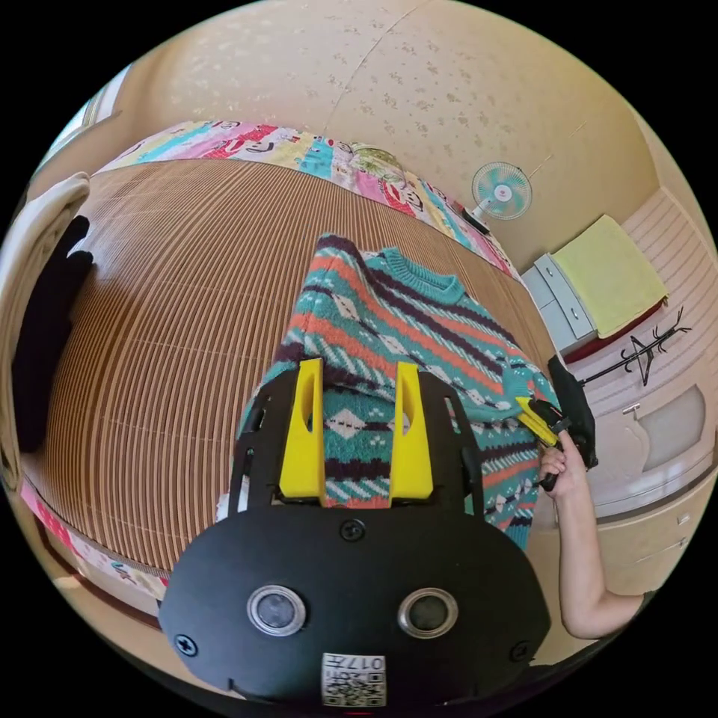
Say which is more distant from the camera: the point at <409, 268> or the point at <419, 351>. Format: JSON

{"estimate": "point at <409, 268>"}

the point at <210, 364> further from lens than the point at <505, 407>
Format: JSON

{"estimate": false}

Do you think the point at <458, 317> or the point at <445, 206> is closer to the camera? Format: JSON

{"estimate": "point at <458, 317>"}

